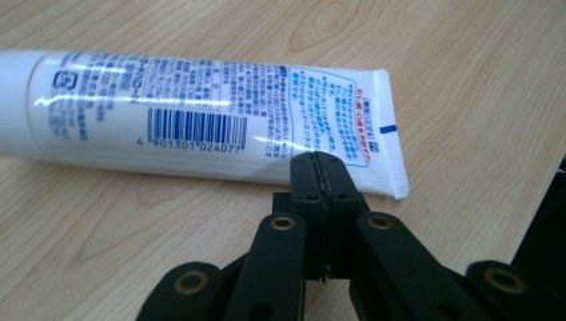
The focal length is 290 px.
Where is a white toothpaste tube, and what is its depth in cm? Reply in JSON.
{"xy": [150, 114], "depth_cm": 10.2}
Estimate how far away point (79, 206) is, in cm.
11.2
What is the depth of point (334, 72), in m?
0.127
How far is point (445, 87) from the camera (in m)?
0.143
